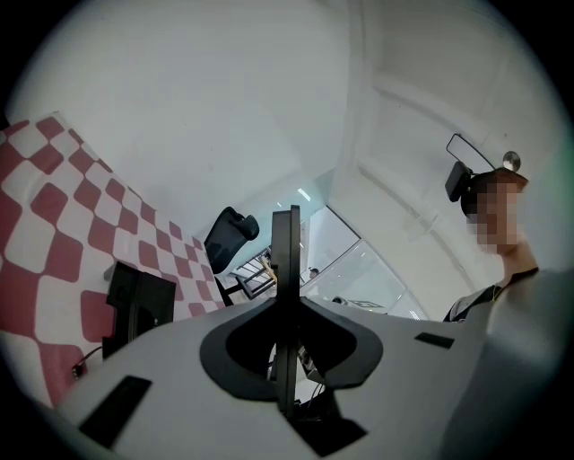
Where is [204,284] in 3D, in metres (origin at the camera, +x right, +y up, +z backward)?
(-0.310, -0.195, -0.451)

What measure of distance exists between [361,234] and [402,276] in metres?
0.896

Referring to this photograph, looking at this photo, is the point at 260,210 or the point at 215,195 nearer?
the point at 215,195

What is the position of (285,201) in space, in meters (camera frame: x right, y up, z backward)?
(-0.007, 0.388, -1.664)

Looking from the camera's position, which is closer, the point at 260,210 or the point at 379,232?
the point at 260,210

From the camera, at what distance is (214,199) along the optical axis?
108.0 centimetres

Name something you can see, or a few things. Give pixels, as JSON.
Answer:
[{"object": "thin cord", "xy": [89, 354]}]

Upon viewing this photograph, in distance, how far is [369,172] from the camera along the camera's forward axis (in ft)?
7.262

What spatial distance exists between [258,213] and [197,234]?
68.7 cm

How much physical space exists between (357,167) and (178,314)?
2.920m

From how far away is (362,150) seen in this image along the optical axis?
6.144ft

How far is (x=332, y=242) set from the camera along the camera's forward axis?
2.335 m

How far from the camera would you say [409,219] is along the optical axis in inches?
73.27

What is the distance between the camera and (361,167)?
2.275 metres

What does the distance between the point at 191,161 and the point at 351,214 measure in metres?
2.228

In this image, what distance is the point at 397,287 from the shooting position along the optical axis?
160.6 cm

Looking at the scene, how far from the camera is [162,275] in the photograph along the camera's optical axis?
28.2cm

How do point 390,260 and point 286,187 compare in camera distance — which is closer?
point 286,187
